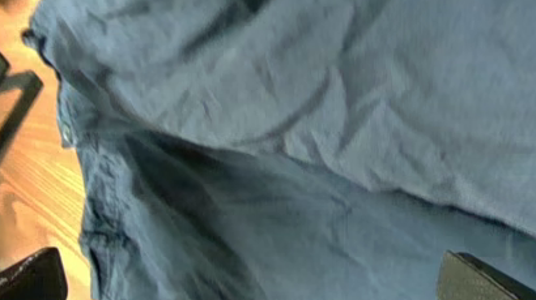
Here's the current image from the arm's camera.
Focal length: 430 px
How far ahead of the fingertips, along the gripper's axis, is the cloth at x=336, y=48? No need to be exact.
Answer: 8 cm.
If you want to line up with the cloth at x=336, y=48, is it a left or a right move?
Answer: Right, that's it.
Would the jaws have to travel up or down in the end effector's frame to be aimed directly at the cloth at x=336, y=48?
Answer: It's up in the gripper's frame.
